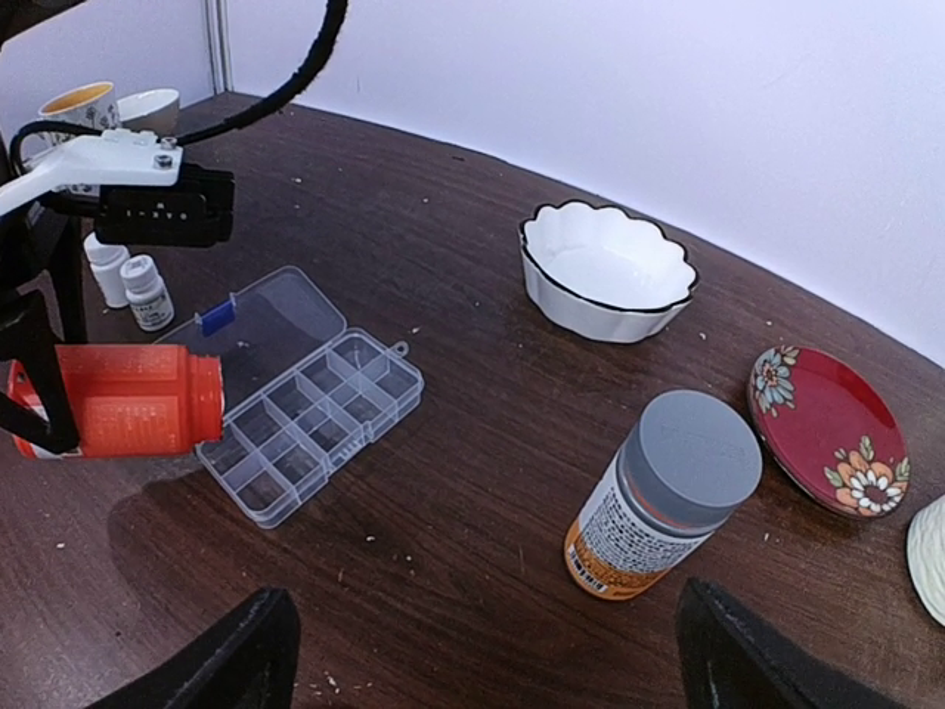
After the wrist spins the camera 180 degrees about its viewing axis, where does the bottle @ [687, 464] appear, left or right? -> left
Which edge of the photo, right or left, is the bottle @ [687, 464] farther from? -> left
